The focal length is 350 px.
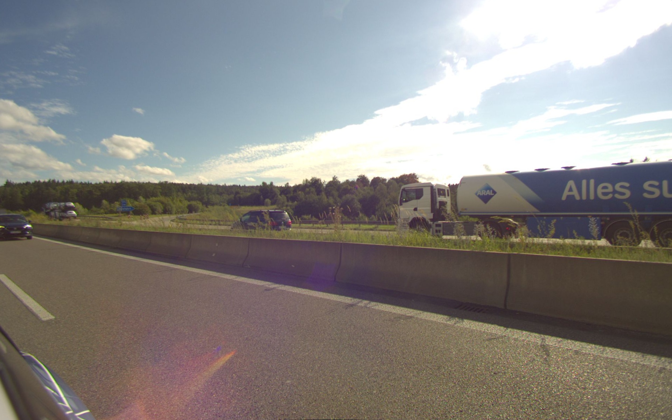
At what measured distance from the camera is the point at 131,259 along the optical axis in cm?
1230

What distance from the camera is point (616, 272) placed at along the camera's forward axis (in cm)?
470

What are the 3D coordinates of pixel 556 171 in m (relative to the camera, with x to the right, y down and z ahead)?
(9.67, -1.55, 14.94)

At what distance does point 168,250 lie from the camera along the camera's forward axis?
523 inches

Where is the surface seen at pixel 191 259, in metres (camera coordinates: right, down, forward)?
(-4.73, 1.69, 11.91)

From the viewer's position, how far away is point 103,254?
46.1 ft

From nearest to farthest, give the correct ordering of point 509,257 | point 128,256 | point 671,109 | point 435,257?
1. point 671,109
2. point 509,257
3. point 435,257
4. point 128,256

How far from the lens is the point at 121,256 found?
43.6ft

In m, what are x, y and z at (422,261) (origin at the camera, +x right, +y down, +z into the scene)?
(1.70, 0.97, 6.50)

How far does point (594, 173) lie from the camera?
13.9 metres

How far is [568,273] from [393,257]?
290 cm

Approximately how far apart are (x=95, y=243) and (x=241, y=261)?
13.7m

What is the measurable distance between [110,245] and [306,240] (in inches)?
528

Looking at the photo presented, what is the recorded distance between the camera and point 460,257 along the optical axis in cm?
611

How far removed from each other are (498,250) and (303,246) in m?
4.41

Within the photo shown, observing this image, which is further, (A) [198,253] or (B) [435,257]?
(A) [198,253]

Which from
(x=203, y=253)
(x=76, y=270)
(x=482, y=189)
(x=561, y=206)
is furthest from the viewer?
(x=482, y=189)

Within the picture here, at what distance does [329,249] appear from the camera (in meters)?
8.09

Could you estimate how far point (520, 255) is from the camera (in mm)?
5472

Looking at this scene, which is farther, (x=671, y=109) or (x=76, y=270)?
(x=76, y=270)

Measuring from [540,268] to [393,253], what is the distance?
8.36ft

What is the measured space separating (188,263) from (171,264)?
1.83ft

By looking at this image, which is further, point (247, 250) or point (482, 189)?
point (482, 189)
